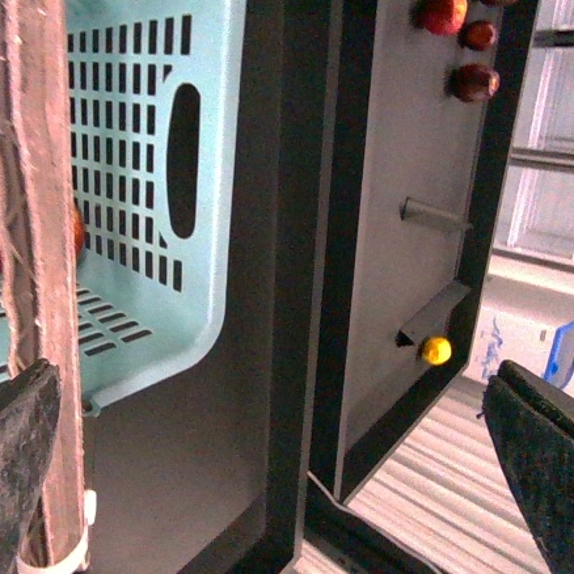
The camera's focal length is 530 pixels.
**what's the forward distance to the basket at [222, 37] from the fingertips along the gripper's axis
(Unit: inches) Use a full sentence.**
Measured along the approach axis, the fingertips are short of the basket at [222, 37] by 11.2 in.

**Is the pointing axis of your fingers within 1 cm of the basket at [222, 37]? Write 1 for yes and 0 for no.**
0

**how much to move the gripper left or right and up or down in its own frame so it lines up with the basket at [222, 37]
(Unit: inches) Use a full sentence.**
The sideways and vertical offset from the gripper's axis to the basket at [222, 37] is 0.4 in left and 1.1 in up.

